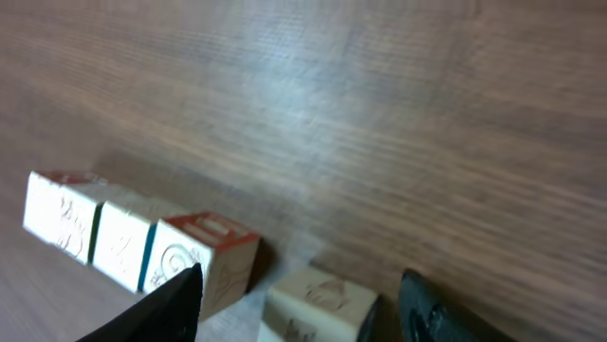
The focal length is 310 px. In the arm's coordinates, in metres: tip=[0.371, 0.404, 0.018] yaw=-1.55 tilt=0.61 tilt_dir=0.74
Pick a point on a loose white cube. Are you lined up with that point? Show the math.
Loose white cube: at (318, 303)
Spot straight below the gripper: (310, 275)
Gap right in the picture ~ 0.006 m
Gap up in the picture ~ -0.006 m
Picture right, in the arm's axes = (cos(yaw), sin(yaw)) = (cos(-1.55), sin(-1.55)) = (0.021, -1.000)
Picture up, in the arm's axes = (-sin(yaw), cos(yaw)) = (1.000, 0.021)
Move = gap right * picture right + gap up * picture up = 0.006 * (0.021, -1.000) + (-0.006) * (1.000, 0.021) = (-0.006, -0.006) m
Goal = tip + move = (0.371, 0.404) + (-0.006, -0.006) = (0.365, 0.398) m
Distance to move = sqrt((-0.006)**2 + (-0.006)**2) = 0.008 m
Lined up (within 0.02 m)? 0.008 < 0.02, so yes
